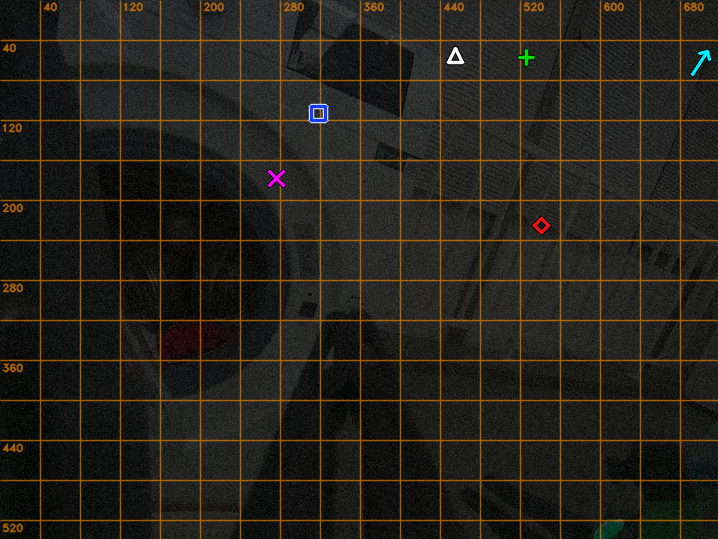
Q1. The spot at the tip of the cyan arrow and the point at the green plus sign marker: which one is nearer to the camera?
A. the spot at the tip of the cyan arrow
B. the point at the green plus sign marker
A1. B.

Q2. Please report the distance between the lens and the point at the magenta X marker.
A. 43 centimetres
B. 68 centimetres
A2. A.

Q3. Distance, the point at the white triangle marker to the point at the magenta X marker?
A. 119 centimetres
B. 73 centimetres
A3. A.

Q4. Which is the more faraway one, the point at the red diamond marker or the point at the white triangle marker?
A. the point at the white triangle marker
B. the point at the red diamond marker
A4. B.

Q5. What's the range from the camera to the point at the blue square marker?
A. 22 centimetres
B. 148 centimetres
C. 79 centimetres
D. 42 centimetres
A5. D.

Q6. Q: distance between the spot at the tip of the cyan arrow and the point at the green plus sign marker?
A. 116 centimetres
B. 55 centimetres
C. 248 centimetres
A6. A.

